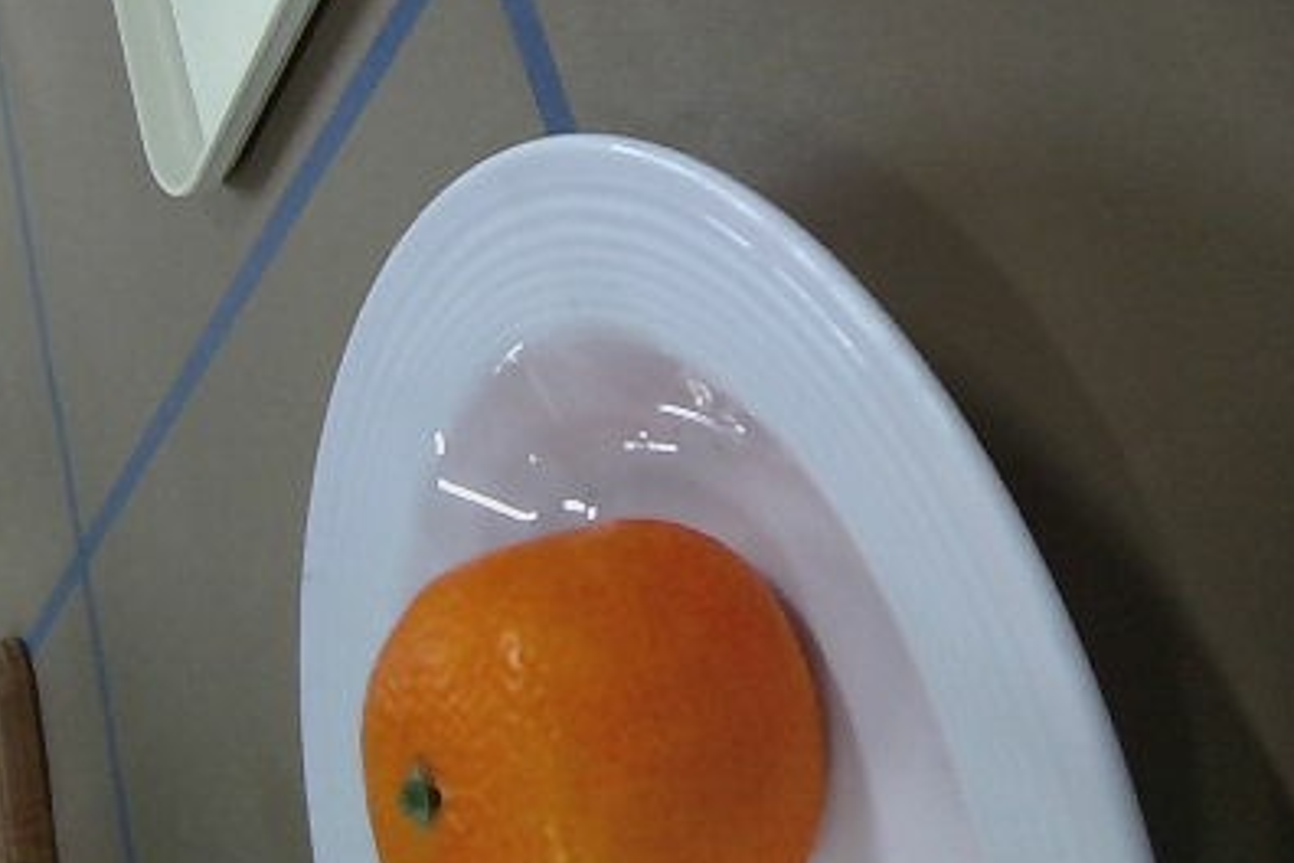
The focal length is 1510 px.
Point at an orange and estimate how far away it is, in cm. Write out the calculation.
Position in the image: (589, 717)
Opposite edges: (374, 820), (818, 709)
Apparent size = sqrt((818 - 374)**2 + (820 - 709)**2) = 458 px
Real size ~ 6.7 cm
Distance from the camera = focal length * real size / apparent size = 1510 * 6.7 / 458 = 22.1 cm
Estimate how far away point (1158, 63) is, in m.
0.19
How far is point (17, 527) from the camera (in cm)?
68.9
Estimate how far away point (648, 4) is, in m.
0.28
